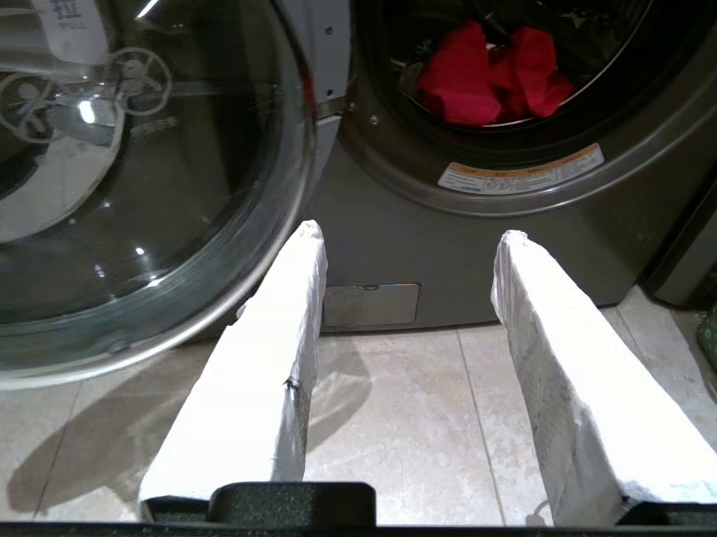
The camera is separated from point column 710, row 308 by 91.9cm.
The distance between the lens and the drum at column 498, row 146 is 69.7cm.
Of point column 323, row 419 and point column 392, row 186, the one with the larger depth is point column 323, row 419.
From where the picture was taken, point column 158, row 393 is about 81.0cm away.
